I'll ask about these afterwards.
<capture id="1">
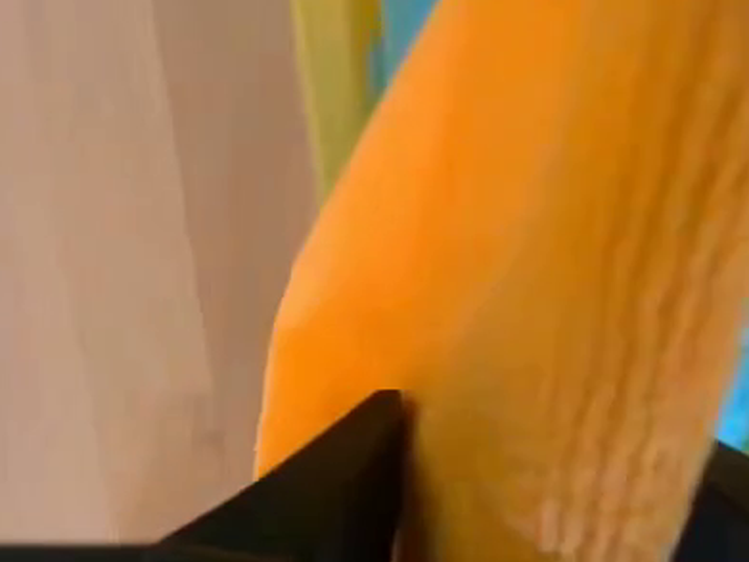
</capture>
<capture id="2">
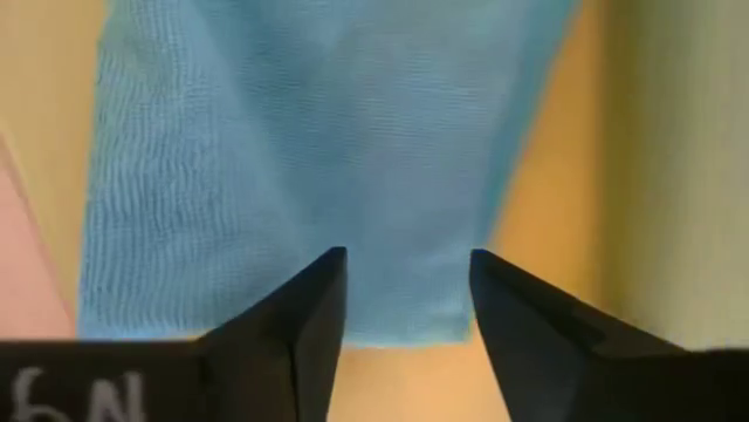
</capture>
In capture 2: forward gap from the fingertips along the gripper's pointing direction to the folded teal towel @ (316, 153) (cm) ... 4.5
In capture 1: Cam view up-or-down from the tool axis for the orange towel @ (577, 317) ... up
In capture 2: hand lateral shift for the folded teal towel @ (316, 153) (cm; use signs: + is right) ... -3.3
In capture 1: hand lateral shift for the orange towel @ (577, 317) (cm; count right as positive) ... +0.5
